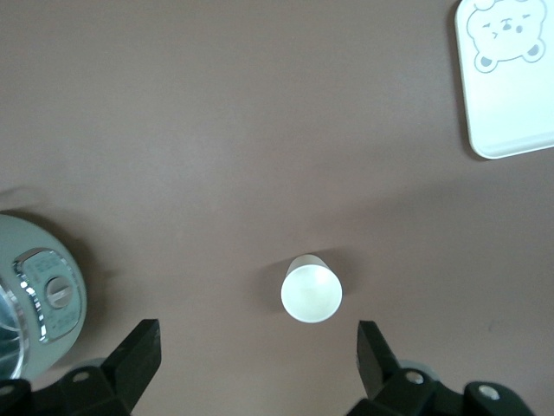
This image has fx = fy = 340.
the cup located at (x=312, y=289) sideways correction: Right: 0.052 m
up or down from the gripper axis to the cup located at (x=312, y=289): Down
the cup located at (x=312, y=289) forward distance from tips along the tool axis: 0.254 m
